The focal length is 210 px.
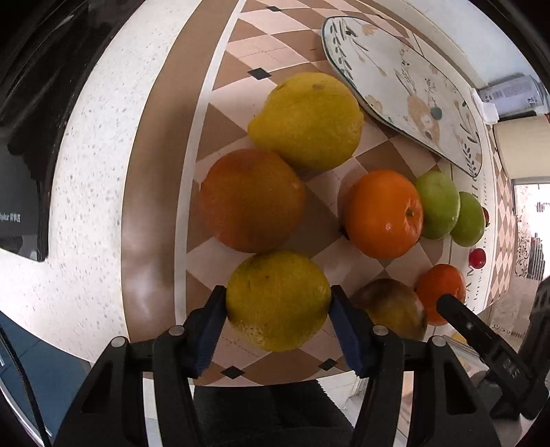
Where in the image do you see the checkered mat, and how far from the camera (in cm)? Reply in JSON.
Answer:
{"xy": [320, 192], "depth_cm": 14.7}

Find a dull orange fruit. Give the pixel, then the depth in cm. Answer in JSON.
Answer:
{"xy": [253, 200], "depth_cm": 9.1}

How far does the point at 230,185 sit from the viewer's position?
0.294ft

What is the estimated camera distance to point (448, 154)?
0.572 feet

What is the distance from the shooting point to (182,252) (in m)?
0.128

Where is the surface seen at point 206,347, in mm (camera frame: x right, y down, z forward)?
(-29, 47, 74)

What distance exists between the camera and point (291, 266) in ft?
0.333

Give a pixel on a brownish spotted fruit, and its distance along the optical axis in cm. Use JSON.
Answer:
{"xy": [392, 306], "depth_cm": 12.0}

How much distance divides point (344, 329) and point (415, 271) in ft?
0.464

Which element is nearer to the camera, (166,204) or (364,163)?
(166,204)

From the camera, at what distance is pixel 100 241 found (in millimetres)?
112

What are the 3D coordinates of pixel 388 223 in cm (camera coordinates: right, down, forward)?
(6.5, -0.6, 11.1)

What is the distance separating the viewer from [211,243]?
0.132 m

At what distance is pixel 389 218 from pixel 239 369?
15.2 cm

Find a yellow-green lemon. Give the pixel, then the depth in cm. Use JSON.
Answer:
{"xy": [277, 300], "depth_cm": 9.3}

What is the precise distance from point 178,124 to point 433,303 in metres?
0.253

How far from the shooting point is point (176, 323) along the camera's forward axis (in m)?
0.128

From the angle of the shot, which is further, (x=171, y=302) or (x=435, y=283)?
(x=435, y=283)

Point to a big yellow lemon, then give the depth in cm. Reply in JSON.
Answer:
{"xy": [307, 120], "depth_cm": 8.9}

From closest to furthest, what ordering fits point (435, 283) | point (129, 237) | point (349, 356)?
point (349, 356)
point (129, 237)
point (435, 283)

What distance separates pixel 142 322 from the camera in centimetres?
12.1

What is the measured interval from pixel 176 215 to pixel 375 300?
145 mm
